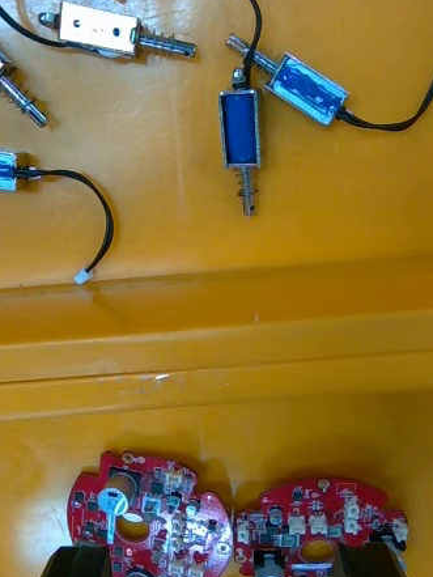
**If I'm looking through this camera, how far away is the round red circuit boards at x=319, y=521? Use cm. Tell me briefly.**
The camera is 25.7 cm from the round red circuit boards at x=319, y=521.

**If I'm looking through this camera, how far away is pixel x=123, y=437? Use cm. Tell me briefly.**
The camera is 26.3 cm from pixel x=123, y=437.

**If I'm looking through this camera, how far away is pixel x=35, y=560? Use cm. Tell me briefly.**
The camera is 28.9 cm from pixel x=35, y=560.

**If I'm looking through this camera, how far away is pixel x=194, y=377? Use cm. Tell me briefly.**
The camera is 18.4 cm from pixel x=194, y=377.

